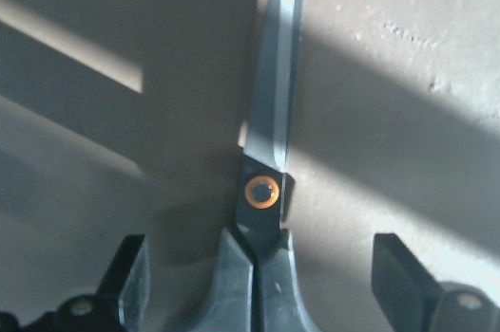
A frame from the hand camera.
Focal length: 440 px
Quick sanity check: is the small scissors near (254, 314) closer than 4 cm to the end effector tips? Yes
